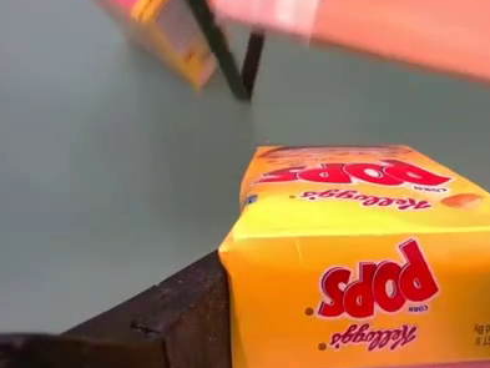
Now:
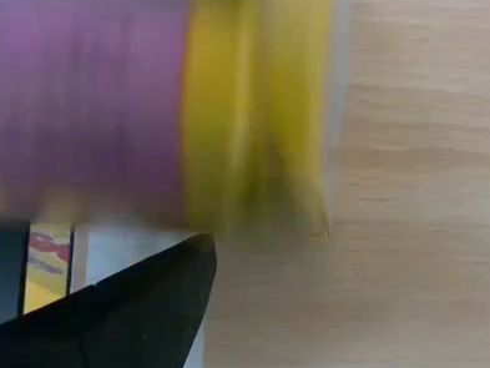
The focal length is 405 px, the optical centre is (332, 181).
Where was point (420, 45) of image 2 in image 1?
out of view
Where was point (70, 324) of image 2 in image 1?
on the gripper
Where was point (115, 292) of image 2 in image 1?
on the gripper
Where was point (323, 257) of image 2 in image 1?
out of view
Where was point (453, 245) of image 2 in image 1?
out of view
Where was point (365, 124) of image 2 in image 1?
out of view
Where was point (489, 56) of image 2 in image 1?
out of view
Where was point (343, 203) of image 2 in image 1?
out of view
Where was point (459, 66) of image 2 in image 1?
out of view
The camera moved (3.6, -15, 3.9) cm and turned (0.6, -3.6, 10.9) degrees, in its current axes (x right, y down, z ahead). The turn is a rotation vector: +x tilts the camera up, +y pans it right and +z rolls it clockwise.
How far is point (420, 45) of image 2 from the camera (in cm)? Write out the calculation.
Match in image 1: out of view, so can't triangulate
Estimated depth: about 15.0 cm
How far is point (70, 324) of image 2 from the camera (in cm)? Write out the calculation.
Match in image 1: it moves with the camera, so can't triangulate
Estimated depth: about 6.0 cm
